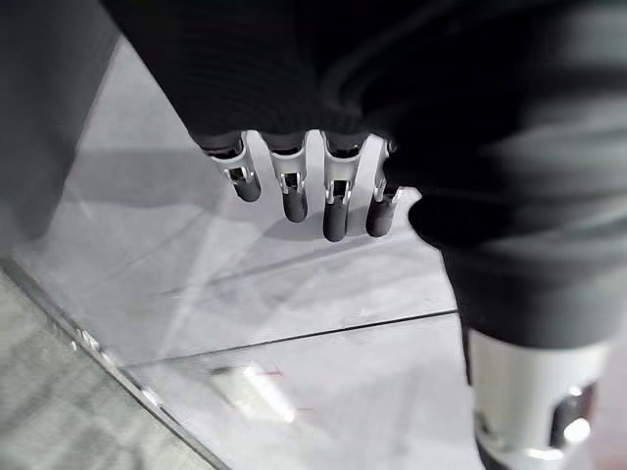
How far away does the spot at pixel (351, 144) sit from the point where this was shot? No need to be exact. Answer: 11 centimeters
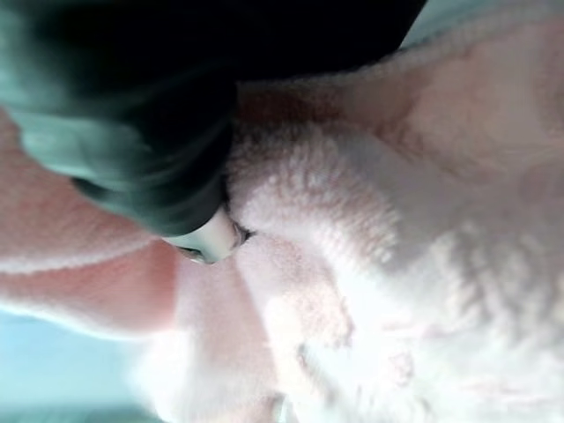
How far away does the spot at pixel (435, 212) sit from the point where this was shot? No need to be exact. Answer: 11 centimeters
